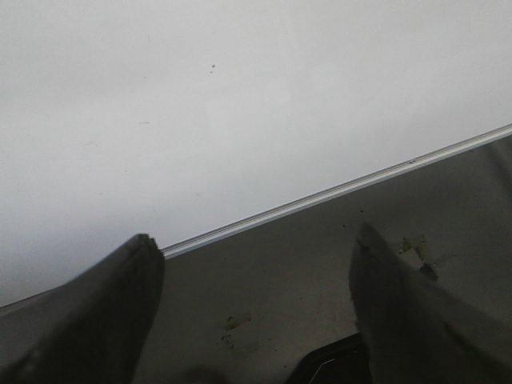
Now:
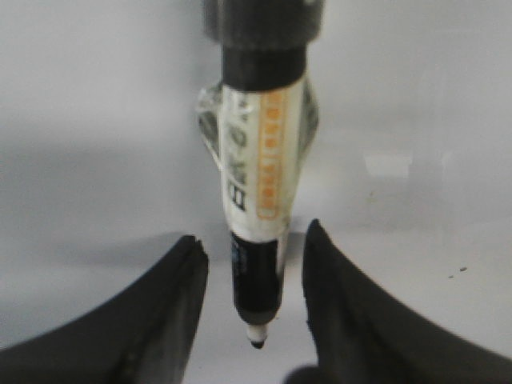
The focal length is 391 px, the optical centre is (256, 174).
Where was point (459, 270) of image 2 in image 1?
[206, 71]
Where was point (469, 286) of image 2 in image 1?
[216, 79]
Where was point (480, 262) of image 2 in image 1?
[212, 64]
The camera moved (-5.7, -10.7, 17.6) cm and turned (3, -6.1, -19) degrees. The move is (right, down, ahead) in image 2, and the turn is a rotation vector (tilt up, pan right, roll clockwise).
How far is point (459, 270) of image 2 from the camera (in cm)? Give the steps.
In image 1: (206, 71)
Lens distortion: small
With the camera's turn undone = (206, 71) rotated by (-3, 6.1, 19) degrees = (280, 89)
Parallax in y = 89 − 270 = -181 px
Pixels from centre = 89 − 174 = -85 px
Depth = (focal length × move down − pixels from centre × move ahead) / parallax = (391 × (-10.7) − (-85) × 17.6) / (-181) = (-4183.7 − (-1496)) / (-181) = -2687.7 / (-181) = 14.8 cm
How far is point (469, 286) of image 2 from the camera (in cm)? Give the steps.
In image 1: (216, 79)
Lens distortion: small
With the camera's turn undone = (216, 79) rotated by (-3, 6.1, 19) degrees = (287, 99)
Parallax in y = 99 − 286 = -187 px
Pixels from centre = 99 − 174 = -75 px
Depth = (focal length × move down − pixels from centre × move ahead) / parallax = (391 × (-10.7) − (-75) × 17.6) / (-187) = (-4183.7 − (-1320)) / (-187) = -2863.7 / (-187) = 15.3 cm
